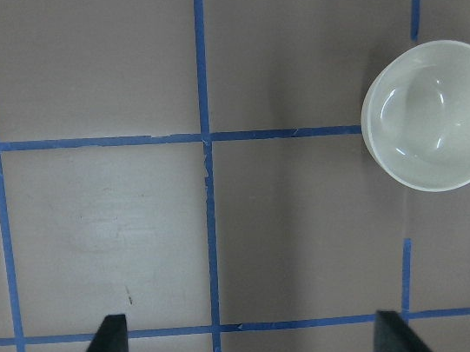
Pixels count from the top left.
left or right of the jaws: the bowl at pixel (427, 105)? right
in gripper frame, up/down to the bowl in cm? 10.4 up
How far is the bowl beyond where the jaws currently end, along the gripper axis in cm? 32.4
